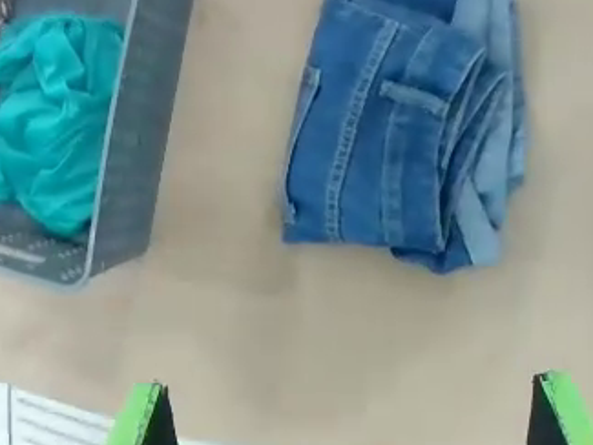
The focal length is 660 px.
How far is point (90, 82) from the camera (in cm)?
51.9
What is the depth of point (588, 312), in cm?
54.6
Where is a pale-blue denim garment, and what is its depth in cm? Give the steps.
Pixel: (407, 141)
Opposite edges: (300, 96), (527, 123)
Span in the image = sqrt((527 - 300)**2 + (123 - 96)**2) = 229 px
Physical span ~ 19.0 cm
Depth = focal length * physical span / span in the image = 660 * 19.0 / 229 = 54.8 cm
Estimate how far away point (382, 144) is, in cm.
51.9
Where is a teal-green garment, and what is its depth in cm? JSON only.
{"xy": [52, 70], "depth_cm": 49.9}
